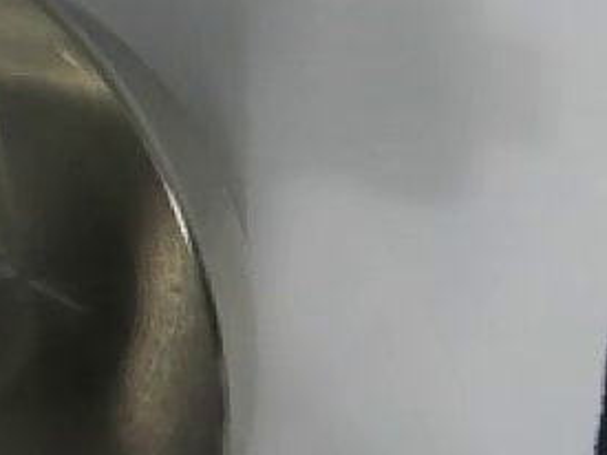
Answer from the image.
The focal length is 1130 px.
**Question:** How much is the distance from pixel (566, 334) to pixel (142, 257), in m? Use a full sentence.
**Answer:** The distance separating pixel (566, 334) and pixel (142, 257) is roughly 0.100 m.

**Question:** Has pixel (69, 365) got more than 0.1 m of space between it and the camera?
**Answer:** Yes.

**Question:** Judging from the image, how far is pixel (47, 82) from pixel (590, 104), in m? Tell me briefly.
**Answer:** Straight-line distance, pixel (47, 82) to pixel (590, 104): 0.130 m.

**Question:** What is the distance between the camera and pixel (590, 104), in m? Use a full sentence.
**Answer:** The estimated depth of pixel (590, 104) from the camera is 0.260 m.

**Question:** Find the depth of pixel (294, 252). Use m. Use a full sentence.
**Answer:** Pixel (294, 252) is at a depth of 0.281 m.

**Question:** Compute the depth of pixel (449, 255) in camera coordinates. Use m. Use a full sentence.
**Answer:** From the viewpoint of this photo, pixel (449, 255) is 0.271 m away.

**Question:** Give the depth of pixel (47, 82) relative to the camera. Use m. Use a full sentence.
**Answer:** The depth of pixel (47, 82) is 0.278 m.

**Question:** If I drew a straight line from pixel (449, 255) to pixel (69, 365), how long would it be, in m? Use a full sentence.
**Answer:** Pixel (449, 255) and pixel (69, 365) sit about 0.099 m from each other.

